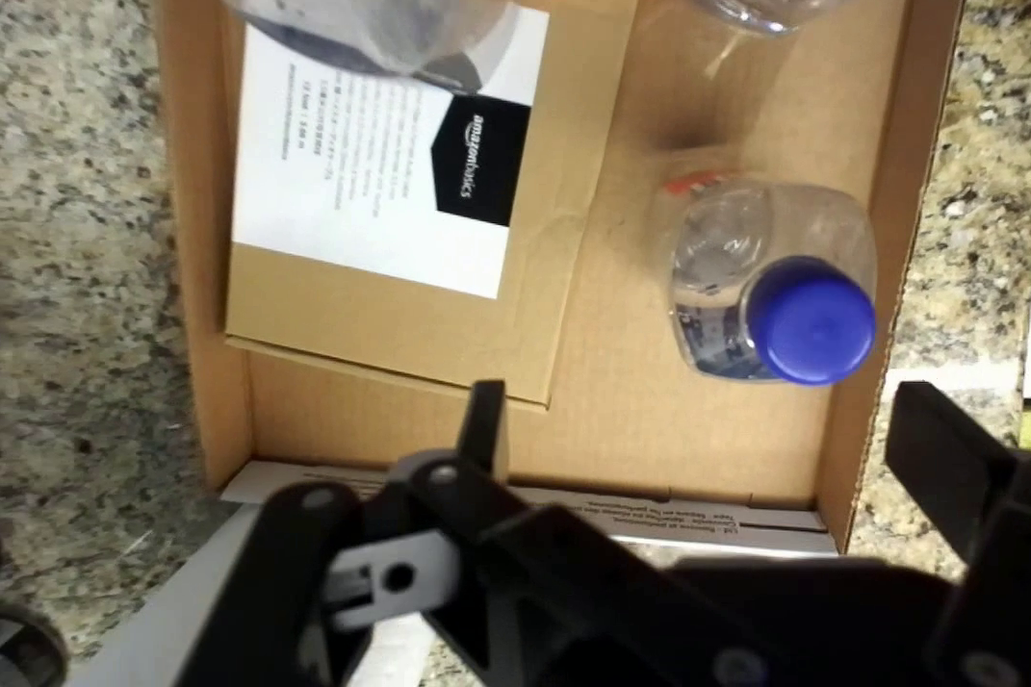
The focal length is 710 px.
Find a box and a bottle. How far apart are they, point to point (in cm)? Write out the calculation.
Box: at (697, 459), depth ≈ 39.4 cm
Bottle: at (774, 241), depth ≈ 24.1 cm
Offset across the image ≈ 10.0 cm
Depth offset = 39.4 - 24.1 = 15.3 cm
Distance = √(offset across the image² + depth offset²) = √(10.0² + 15.3²) = 18.3 cm
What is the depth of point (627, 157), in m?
0.347
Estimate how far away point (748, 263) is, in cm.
24.1
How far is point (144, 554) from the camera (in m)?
0.433
